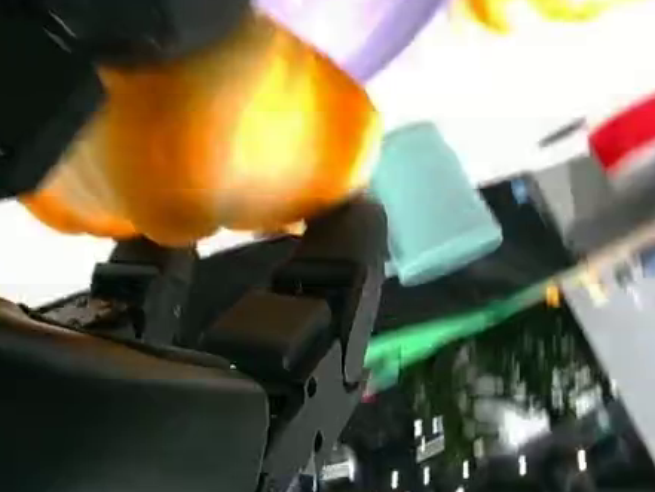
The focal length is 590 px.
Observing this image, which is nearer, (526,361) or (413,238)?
(413,238)

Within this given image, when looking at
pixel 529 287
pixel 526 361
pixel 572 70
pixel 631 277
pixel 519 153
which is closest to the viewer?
pixel 572 70

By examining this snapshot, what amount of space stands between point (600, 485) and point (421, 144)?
4591 mm

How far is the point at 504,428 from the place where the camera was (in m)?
4.04

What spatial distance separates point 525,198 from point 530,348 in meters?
3.30

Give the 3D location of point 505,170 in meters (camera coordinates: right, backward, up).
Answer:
(0.194, -0.657, 0.084)

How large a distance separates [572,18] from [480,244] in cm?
17.0

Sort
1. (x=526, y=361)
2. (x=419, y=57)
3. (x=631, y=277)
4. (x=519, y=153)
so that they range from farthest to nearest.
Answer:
1. (x=526, y=361)
2. (x=631, y=277)
3. (x=519, y=153)
4. (x=419, y=57)

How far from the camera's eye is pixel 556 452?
14.466ft

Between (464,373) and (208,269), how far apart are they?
361.3 cm

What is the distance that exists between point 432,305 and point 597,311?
1.64 m

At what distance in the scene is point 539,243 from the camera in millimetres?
1018

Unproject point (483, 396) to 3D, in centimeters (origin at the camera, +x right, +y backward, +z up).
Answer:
(106.1, -410.6, -103.3)

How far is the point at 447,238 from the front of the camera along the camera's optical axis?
15.35 inches

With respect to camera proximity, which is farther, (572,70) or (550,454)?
(550,454)

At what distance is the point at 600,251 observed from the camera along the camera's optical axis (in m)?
1.96

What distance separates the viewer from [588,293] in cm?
234.2

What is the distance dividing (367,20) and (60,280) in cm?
29.8

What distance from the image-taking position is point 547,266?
996 millimetres

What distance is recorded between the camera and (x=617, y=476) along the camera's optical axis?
421.0 centimetres

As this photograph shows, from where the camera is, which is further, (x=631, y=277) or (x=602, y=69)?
(x=631, y=277)

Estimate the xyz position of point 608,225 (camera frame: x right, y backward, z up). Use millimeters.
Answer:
(909, -1971, 68)

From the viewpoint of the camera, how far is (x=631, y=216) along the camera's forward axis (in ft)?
6.47
